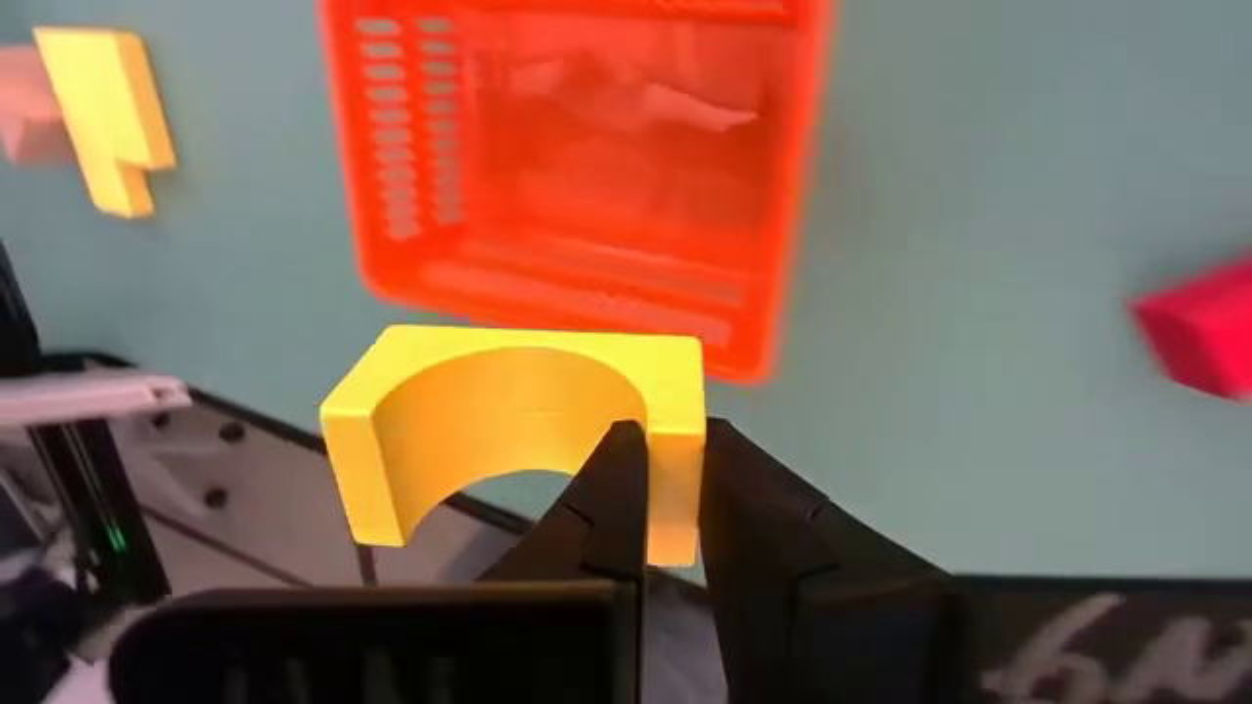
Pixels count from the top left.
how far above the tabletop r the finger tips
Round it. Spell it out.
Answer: fourteen centimetres
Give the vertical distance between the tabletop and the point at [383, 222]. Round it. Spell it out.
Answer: five centimetres
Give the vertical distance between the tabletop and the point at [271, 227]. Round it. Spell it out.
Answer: zero centimetres
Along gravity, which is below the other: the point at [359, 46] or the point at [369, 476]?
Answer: the point at [359, 46]
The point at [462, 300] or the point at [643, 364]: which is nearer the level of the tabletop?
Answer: the point at [462, 300]
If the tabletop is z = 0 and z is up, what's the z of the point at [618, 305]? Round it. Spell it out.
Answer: three centimetres
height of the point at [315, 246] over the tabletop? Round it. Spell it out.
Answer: zero centimetres
